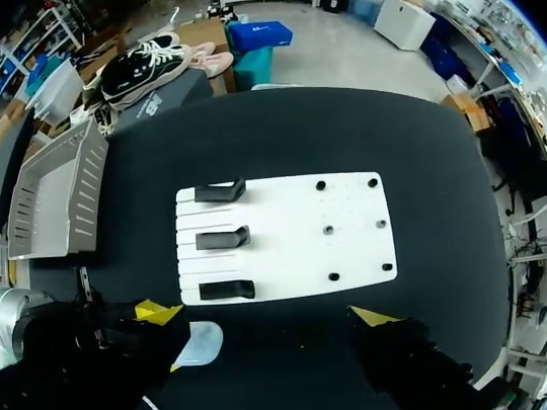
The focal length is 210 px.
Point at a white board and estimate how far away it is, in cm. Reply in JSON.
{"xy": [289, 259], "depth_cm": 26.6}
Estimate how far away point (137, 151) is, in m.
0.31
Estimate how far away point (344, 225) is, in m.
0.27
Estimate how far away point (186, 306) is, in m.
0.26
